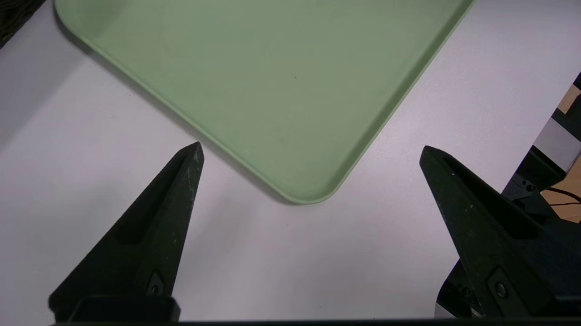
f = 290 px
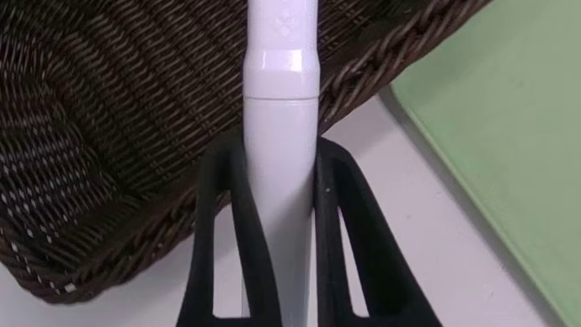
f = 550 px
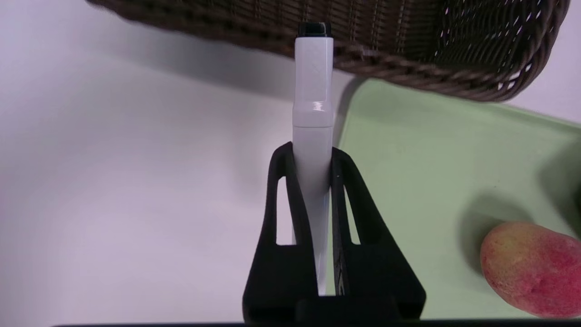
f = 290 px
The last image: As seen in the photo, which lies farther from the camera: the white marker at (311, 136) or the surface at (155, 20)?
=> The surface at (155, 20).
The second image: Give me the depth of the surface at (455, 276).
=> Roughly 30.8 centimeters.
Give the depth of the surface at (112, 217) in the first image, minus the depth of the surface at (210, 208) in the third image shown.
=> -4.2 centimeters.
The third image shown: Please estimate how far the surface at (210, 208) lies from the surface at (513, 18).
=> Roughly 26.6 centimeters.
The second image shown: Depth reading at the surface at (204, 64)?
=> Roughly 33.0 centimeters.
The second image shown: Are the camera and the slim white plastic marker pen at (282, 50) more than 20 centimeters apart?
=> No.
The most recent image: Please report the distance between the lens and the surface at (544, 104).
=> Roughly 27.1 centimeters.
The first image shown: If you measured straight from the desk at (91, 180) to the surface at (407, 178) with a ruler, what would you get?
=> Roughly 26.8 centimeters.
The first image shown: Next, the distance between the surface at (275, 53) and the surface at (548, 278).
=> Roughly 23.4 centimeters.
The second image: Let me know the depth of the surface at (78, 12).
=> Roughly 34.4 centimeters.
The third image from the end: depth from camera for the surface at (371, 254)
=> Roughly 26.2 centimeters.
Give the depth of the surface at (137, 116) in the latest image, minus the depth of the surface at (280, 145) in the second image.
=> 15.1 centimeters.
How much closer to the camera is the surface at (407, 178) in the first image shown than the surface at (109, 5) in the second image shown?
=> 7.8 centimeters.
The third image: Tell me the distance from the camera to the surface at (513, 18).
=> Roughly 18.1 centimeters.
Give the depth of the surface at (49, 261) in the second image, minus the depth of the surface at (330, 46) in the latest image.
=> 14.8 centimeters.
